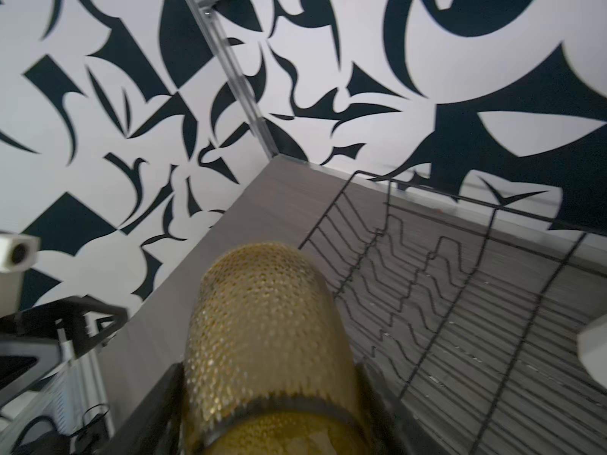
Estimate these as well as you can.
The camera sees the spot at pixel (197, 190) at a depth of 71.2 cm.
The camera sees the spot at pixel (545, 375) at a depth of 35.0 cm.
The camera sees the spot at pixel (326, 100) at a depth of 55.7 cm.
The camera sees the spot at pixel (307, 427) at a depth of 6.5 cm.
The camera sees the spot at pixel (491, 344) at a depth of 38.1 cm.
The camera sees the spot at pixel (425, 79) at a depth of 41.1 cm.
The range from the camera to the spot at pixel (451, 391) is 36.3 cm.
